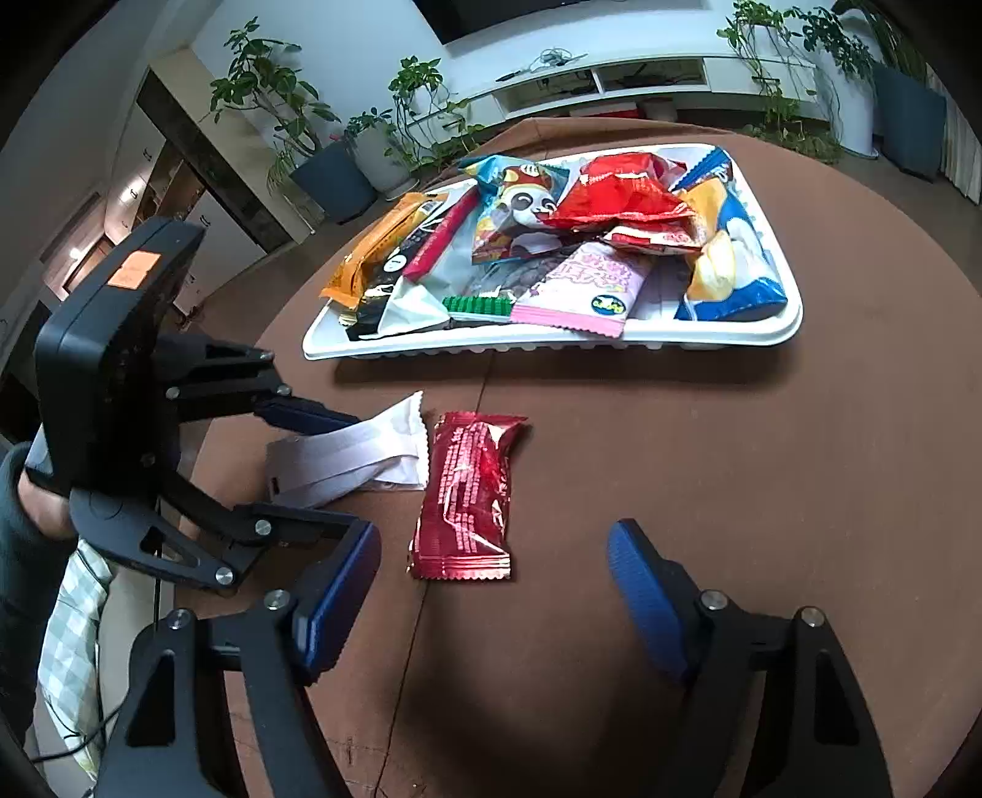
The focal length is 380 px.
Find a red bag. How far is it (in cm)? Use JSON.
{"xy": [458, 541], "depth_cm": 13.8}
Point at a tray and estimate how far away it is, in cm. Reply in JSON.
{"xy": [652, 328], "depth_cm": 12.6}
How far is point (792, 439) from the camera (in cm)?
10.7
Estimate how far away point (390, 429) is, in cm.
17.6
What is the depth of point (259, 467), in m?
0.235
